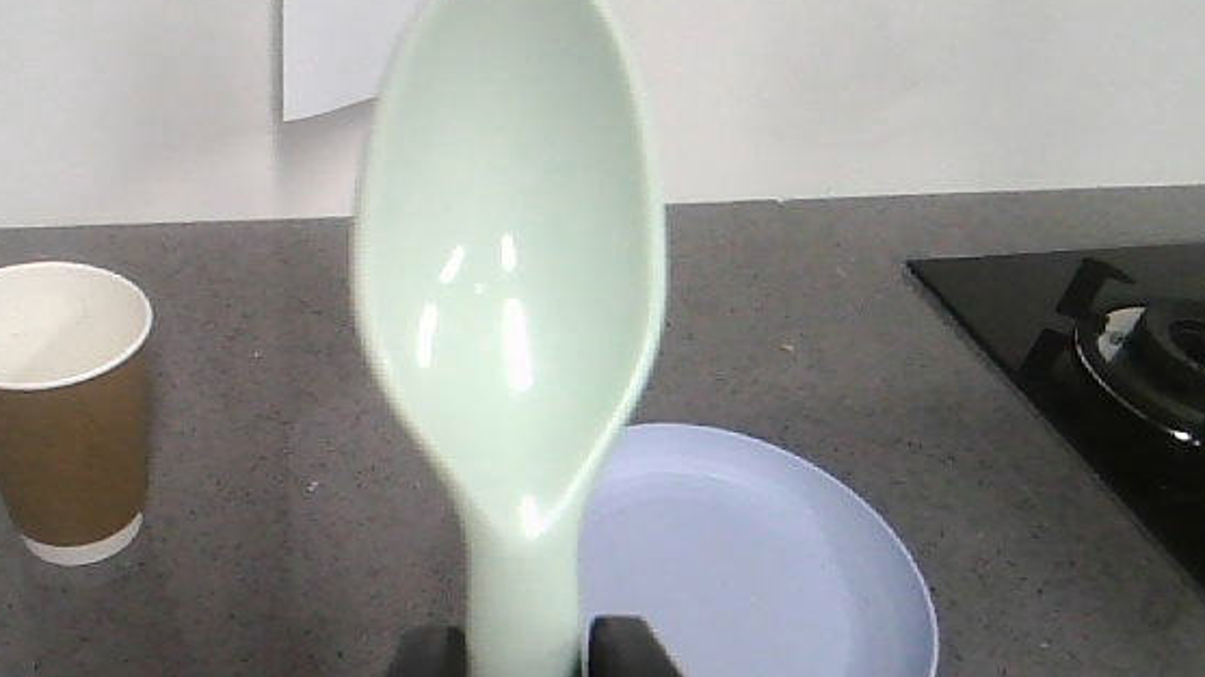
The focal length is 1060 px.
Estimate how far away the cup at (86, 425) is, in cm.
51.6
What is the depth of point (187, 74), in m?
0.687
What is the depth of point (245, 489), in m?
0.583
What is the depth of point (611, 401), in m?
0.132
